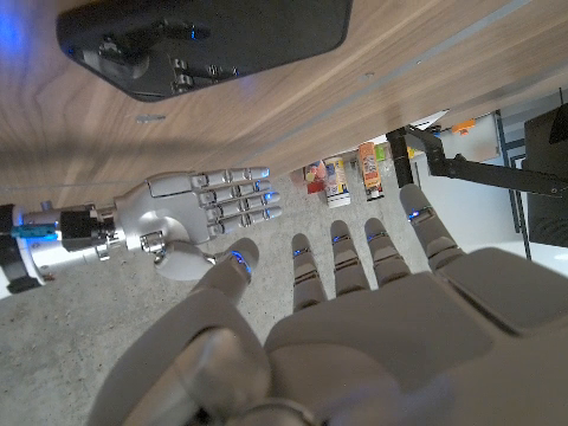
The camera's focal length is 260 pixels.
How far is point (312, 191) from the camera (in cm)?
113.1
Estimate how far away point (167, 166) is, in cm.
48.1
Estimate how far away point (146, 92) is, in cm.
21.1
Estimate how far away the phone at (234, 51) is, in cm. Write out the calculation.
Real span ≈ 17.4 cm
Endpoints: (63, 51), (329, 51)
Span in the image = 329 - 63 = 266 px
Depth = focal length * real span / span in the image = 260 * 17.4 / 266 = 17.0 cm
